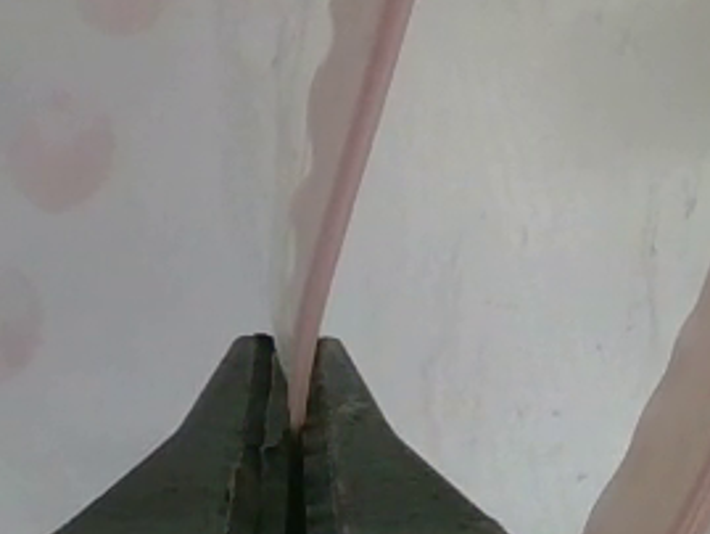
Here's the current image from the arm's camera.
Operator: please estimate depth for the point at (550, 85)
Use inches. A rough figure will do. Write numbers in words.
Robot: thirteen inches
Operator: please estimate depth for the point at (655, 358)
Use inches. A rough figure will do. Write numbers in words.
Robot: thirteen inches
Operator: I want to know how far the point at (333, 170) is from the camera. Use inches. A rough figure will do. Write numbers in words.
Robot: thirteen inches
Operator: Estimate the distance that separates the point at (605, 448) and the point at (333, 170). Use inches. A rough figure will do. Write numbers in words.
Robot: four inches
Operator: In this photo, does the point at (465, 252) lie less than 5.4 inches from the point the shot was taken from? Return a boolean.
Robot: false
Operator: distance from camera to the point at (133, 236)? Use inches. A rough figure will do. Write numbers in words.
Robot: thirteen inches
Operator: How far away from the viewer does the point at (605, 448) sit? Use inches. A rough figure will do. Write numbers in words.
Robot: thirteen inches
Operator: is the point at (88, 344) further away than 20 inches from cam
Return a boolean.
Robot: false
